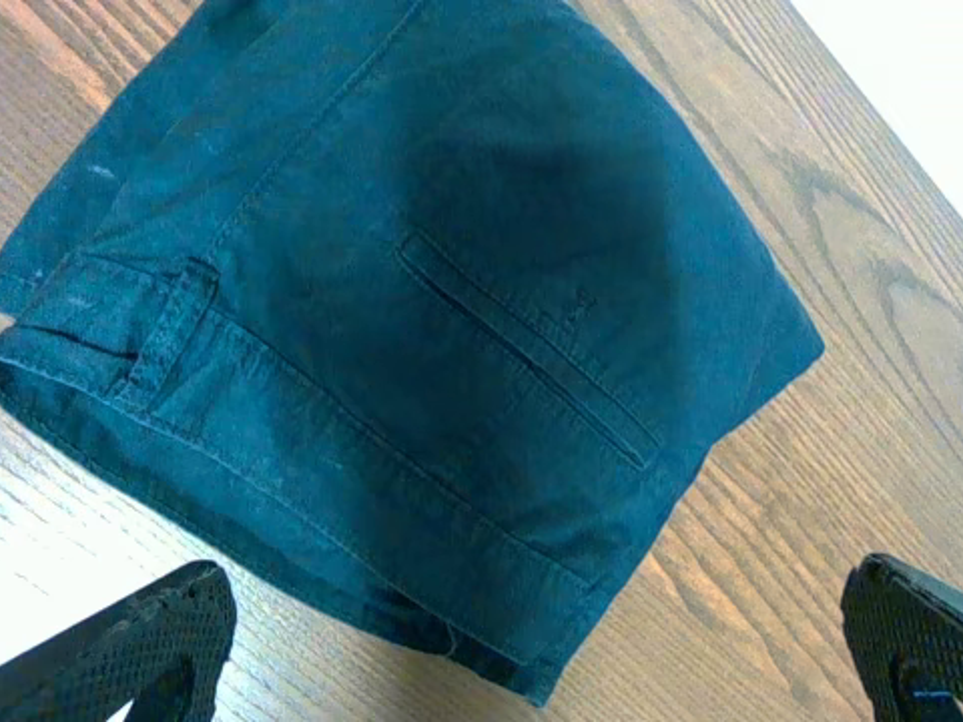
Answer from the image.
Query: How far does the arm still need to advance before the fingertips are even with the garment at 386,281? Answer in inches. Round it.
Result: 6
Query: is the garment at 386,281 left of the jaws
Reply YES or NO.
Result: YES.
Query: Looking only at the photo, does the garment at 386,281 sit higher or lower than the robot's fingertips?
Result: Higher.
